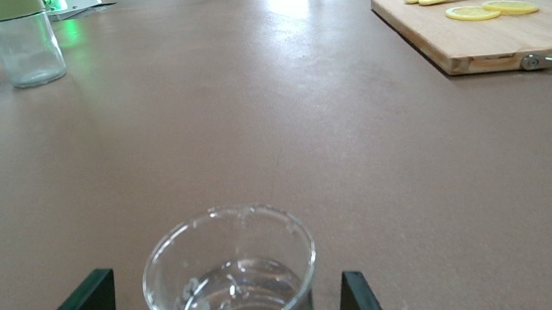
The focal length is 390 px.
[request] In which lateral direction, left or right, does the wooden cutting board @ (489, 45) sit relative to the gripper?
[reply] right
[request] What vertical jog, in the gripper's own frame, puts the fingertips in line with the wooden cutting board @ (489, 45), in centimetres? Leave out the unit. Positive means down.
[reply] -12.1
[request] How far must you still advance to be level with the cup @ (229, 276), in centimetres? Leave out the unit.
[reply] 0.8
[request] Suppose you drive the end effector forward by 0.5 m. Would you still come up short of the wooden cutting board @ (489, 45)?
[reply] No
